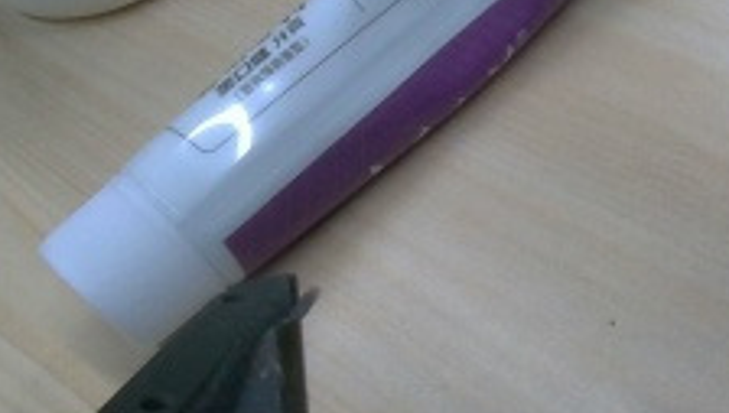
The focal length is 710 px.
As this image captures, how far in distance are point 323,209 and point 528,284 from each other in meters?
0.045

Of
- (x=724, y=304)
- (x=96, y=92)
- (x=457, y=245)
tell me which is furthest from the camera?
(x=96, y=92)

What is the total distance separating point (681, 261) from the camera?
0.442 ft

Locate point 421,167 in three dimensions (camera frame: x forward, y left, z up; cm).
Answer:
(16.2, -1.3, 0.9)

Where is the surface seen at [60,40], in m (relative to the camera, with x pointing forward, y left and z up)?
(0.211, 0.081, 0.044)

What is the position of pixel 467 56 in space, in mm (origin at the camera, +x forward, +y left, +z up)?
(156, -23, 33)

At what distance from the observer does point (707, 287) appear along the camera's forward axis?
13.1 cm

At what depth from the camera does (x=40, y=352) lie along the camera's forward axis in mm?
155

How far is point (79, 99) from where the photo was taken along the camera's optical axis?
0.644 ft

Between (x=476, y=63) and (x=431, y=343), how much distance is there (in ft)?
0.207

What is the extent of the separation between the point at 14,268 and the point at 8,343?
0.061 ft

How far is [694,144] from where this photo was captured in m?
0.150

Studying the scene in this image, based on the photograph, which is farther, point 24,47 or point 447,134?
point 24,47

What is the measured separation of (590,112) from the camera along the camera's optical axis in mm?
161

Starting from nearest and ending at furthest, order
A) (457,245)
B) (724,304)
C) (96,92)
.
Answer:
(724,304) → (457,245) → (96,92)

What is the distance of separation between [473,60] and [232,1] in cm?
8.1

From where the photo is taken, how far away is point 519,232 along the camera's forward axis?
147mm

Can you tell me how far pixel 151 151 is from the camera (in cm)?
13.9

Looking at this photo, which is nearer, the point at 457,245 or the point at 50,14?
the point at 457,245

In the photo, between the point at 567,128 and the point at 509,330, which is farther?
the point at 567,128

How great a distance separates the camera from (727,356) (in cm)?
12.2

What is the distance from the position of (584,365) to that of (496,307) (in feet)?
0.069

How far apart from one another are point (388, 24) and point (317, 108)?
2.5 cm
